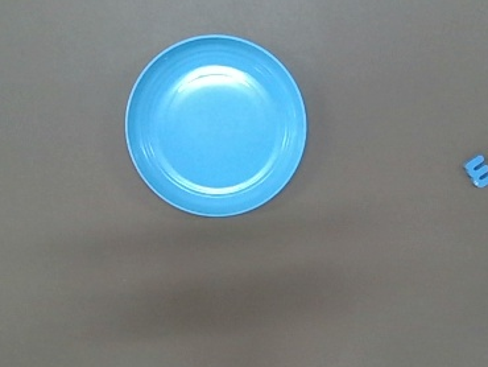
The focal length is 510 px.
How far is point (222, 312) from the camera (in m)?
0.621
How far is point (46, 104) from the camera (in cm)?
56.7
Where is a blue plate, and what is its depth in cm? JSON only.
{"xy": [214, 115], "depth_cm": 57.2}
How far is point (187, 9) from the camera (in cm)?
55.7
